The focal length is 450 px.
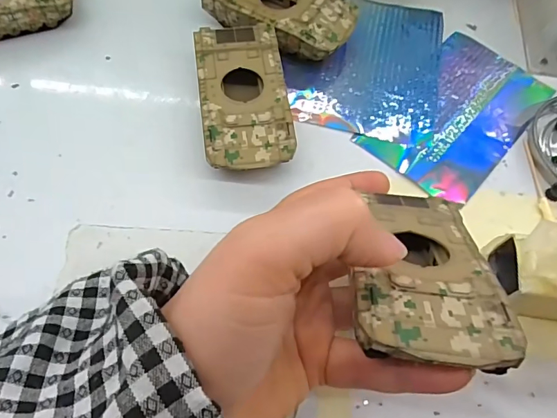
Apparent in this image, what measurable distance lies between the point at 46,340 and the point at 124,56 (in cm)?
20.9

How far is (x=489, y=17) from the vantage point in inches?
13.10

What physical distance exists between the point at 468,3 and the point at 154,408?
1.147 feet

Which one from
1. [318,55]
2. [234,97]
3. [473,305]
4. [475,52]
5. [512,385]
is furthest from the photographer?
[475,52]

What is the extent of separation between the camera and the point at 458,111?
285 mm

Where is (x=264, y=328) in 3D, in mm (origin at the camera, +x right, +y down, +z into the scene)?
(-4, 34, 126)

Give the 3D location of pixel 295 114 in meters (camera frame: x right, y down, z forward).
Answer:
(0.011, -0.059, 0.278)

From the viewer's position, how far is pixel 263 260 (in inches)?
4.69

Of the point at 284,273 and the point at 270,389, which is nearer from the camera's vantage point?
the point at 284,273

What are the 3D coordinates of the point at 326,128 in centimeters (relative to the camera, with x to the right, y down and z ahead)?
(2.9, -4.9, 27.5)

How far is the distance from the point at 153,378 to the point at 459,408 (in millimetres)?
158

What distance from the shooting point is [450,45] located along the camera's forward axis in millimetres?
313

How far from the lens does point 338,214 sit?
0.128m

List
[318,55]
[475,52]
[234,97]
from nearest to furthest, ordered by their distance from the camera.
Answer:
[234,97] → [318,55] → [475,52]

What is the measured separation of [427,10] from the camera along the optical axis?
33.0 cm

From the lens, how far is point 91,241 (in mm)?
232

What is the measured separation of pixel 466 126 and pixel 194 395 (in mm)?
236

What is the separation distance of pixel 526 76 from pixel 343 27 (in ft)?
0.421

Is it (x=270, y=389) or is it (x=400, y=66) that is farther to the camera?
(x=400, y=66)

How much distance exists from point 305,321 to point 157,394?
8.0 centimetres

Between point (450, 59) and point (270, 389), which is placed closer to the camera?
point (270, 389)

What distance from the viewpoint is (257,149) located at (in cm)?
24.0

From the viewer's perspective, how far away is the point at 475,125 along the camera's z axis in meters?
0.280
